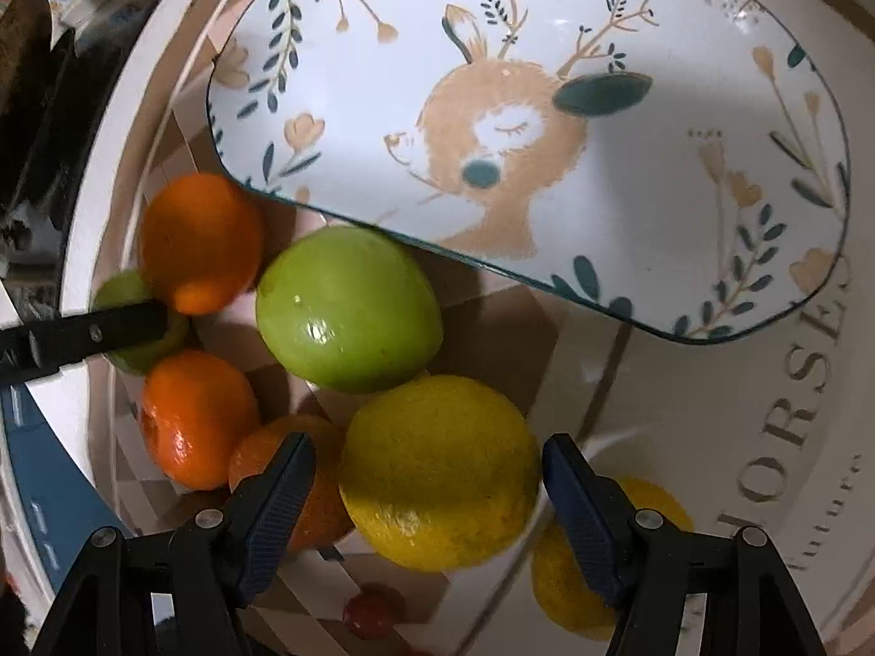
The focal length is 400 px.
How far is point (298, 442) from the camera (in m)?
0.099
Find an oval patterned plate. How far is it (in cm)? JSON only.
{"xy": [545, 106], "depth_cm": 11.8}
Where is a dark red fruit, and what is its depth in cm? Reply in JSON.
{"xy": [374, 610], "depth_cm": 15.4}
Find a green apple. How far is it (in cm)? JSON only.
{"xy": [346, 309], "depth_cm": 10.3}
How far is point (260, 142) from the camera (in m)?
0.145
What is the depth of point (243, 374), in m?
0.173
